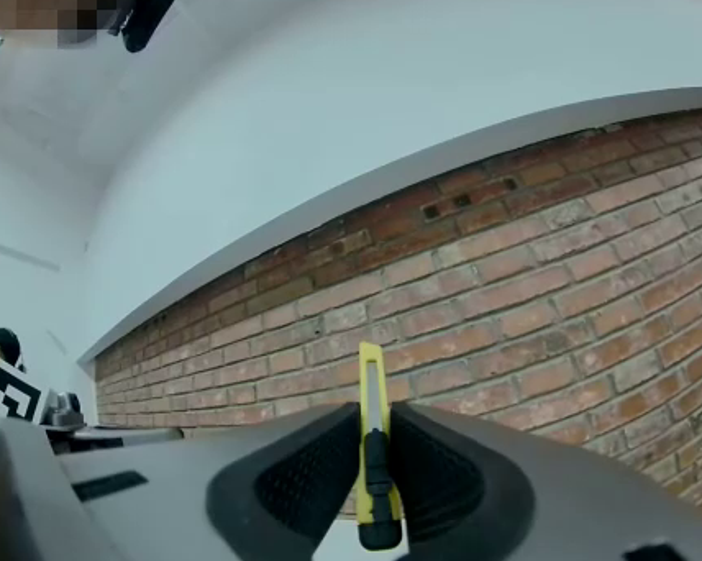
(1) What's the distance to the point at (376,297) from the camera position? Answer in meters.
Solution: 0.536 m
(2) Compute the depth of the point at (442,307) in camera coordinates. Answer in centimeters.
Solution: 46.8 cm
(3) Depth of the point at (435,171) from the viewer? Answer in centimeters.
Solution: 48.7 cm
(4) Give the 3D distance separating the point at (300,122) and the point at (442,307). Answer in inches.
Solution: 23.5 in
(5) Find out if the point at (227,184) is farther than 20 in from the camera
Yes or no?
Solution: Yes
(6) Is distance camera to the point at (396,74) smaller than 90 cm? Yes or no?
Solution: Yes
